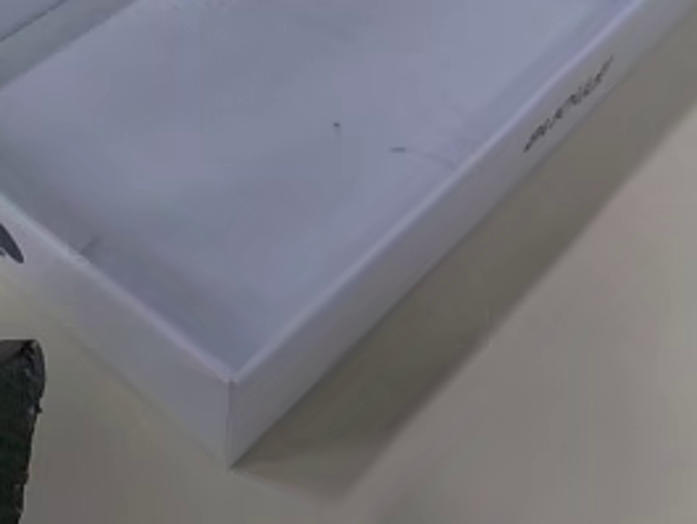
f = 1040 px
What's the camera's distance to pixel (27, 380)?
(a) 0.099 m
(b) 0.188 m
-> (a) 0.099 m
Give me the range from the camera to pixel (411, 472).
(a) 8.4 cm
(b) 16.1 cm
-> (b) 16.1 cm
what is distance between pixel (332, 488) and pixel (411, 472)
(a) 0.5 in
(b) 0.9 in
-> (a) 0.5 in
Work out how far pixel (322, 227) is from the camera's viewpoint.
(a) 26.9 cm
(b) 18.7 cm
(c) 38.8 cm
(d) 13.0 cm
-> (b) 18.7 cm
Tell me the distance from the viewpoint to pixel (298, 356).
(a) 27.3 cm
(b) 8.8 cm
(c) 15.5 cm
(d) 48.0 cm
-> (c) 15.5 cm
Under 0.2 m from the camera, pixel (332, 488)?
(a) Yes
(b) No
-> (a) Yes
